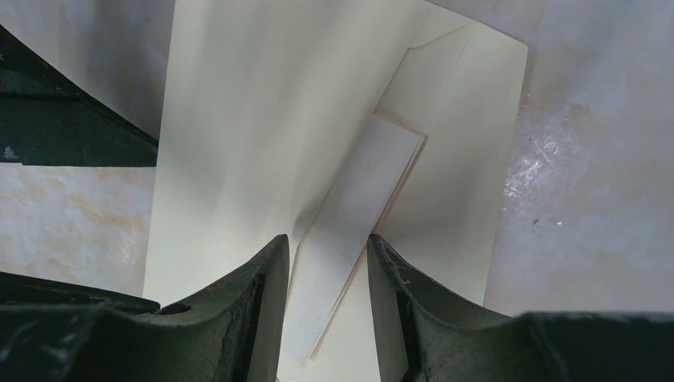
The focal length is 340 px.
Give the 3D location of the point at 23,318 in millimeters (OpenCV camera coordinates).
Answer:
(-30, 12, 33)

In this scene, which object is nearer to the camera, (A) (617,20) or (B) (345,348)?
(A) (617,20)

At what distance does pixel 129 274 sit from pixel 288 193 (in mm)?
139

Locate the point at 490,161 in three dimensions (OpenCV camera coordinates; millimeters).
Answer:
(55, -11, 123)

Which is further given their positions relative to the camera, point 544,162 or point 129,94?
point 129,94

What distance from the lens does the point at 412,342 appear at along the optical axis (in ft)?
0.212

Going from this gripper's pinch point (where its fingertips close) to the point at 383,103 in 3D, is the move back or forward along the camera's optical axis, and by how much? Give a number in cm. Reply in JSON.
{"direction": "back", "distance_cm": 2.1}

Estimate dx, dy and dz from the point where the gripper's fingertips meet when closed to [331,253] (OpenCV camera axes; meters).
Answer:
(0.001, 0.007, 0.010)

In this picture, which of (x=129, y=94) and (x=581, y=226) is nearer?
(x=581, y=226)

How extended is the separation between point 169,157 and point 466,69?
14.1 cm

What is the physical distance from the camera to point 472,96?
118 millimetres

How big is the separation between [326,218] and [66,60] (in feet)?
0.511

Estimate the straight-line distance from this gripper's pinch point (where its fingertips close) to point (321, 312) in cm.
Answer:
4.7

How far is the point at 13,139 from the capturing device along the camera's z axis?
0.142m

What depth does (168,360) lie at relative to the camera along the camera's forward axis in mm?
46

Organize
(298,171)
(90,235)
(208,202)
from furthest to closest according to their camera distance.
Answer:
1. (90,235)
2. (208,202)
3. (298,171)

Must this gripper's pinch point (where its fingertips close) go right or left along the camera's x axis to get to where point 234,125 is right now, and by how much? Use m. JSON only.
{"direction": "left", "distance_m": 0.042}

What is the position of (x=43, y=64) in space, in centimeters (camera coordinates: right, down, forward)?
(-11.4, -5.0, 13.2)

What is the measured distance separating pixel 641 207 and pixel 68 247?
31.0 centimetres

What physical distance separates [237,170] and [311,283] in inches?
2.57

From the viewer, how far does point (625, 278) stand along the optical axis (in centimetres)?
12.2

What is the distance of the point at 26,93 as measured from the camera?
5.17 inches

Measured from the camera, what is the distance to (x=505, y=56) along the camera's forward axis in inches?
4.34

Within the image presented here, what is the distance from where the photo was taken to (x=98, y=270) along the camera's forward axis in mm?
229

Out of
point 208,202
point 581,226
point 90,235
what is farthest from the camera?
point 90,235

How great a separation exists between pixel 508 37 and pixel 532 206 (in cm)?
5.9

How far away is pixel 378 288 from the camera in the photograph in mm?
111
